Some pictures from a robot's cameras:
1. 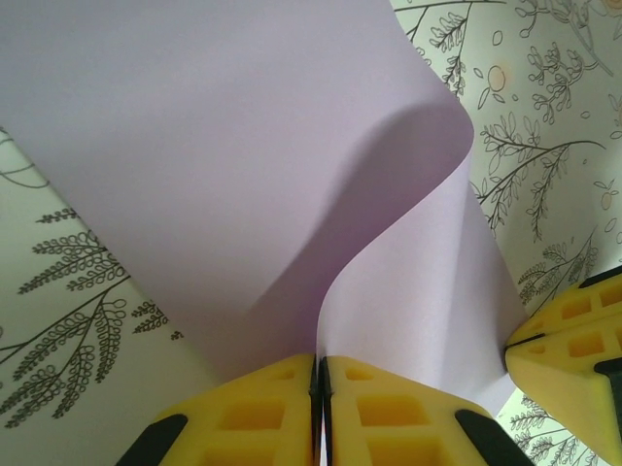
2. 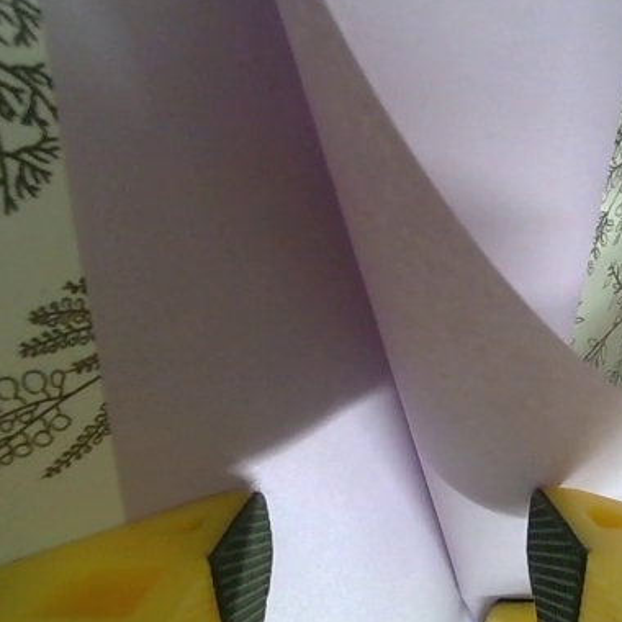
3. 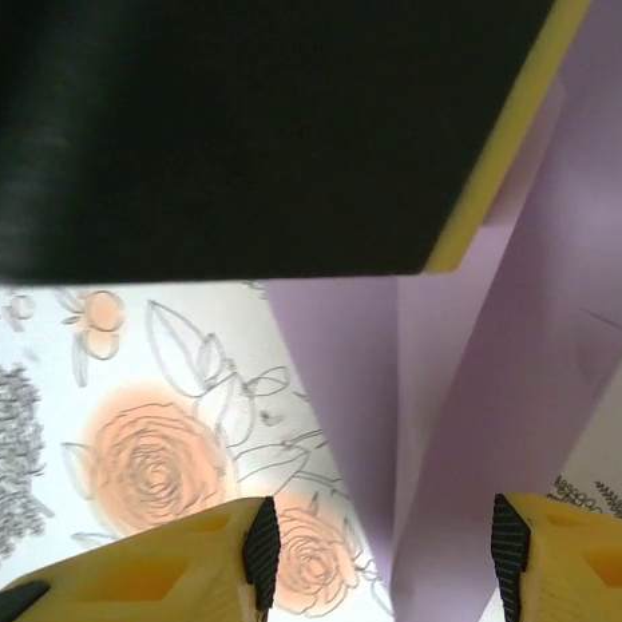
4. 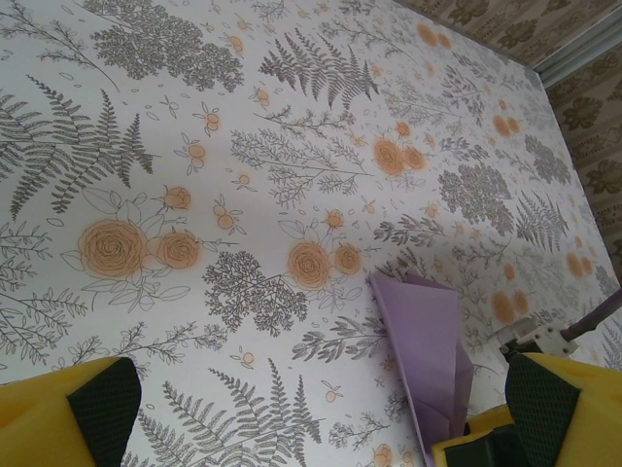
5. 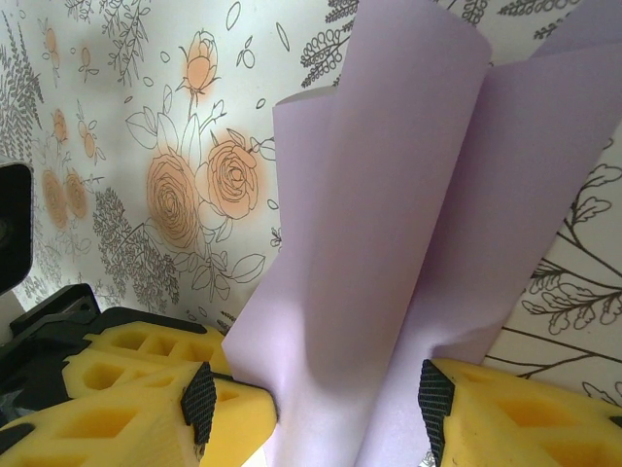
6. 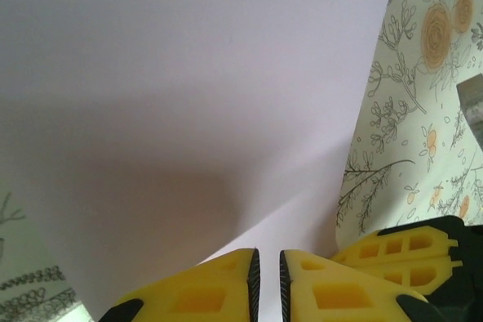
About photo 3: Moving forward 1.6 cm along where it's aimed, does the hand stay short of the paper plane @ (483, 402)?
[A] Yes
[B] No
[A] Yes
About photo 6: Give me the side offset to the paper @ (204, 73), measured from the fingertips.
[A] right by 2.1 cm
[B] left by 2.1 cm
[B] left by 2.1 cm
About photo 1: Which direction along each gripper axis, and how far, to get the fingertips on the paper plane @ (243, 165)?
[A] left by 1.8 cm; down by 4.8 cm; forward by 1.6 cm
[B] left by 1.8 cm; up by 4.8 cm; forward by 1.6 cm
[B] left by 1.8 cm; up by 4.8 cm; forward by 1.6 cm
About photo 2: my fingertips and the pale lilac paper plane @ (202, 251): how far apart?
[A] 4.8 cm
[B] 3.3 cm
[A] 4.8 cm
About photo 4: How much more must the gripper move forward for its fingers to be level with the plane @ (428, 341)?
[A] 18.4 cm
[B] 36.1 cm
[A] 18.4 cm
